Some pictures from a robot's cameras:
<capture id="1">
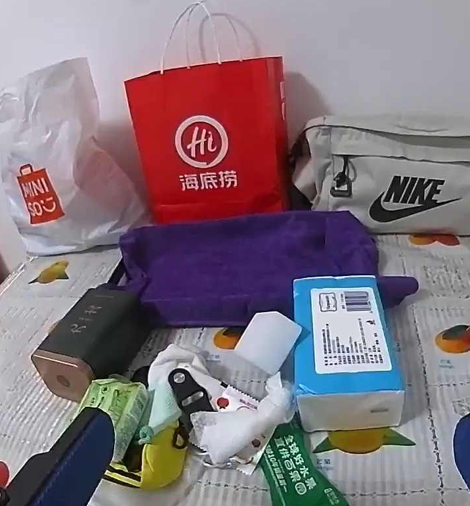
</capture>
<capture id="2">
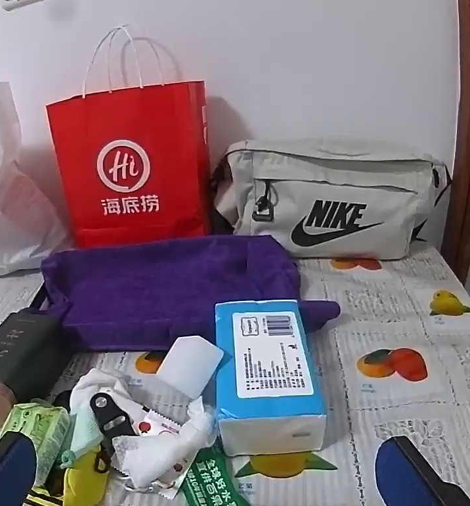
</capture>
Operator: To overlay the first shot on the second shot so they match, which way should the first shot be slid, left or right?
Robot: left
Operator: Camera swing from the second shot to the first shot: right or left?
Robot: left
